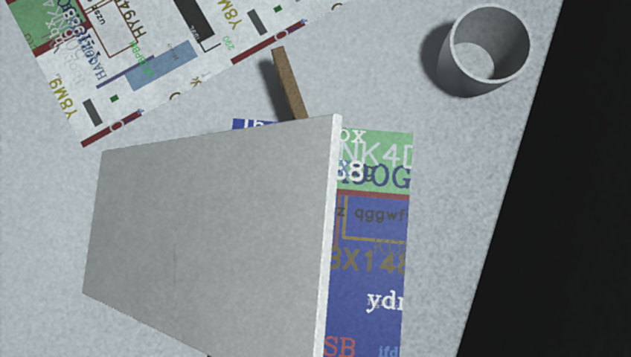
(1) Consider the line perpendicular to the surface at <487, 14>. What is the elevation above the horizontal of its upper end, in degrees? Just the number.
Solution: 2
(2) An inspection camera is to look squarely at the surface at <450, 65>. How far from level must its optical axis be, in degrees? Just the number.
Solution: 2
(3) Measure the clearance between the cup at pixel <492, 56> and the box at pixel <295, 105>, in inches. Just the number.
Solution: 3.8
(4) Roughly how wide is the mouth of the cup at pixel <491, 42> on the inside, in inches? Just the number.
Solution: 1.9
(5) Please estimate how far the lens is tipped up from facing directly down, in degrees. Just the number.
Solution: 6
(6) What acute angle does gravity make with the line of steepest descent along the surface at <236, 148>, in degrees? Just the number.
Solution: 46
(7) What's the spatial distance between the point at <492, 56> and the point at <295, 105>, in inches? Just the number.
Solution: 6.0
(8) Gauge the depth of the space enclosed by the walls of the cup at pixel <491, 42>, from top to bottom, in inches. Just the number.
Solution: 1.7
